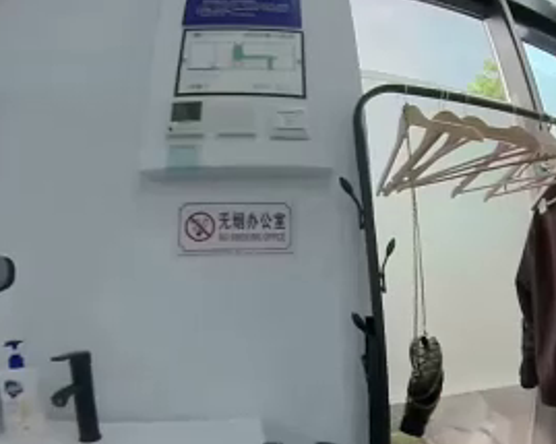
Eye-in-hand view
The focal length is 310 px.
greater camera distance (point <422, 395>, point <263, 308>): point <263, 308>
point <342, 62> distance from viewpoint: 76.8 centimetres
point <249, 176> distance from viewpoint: 70.9 centimetres
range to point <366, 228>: 62.5 centimetres
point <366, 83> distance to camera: 118.2 centimetres
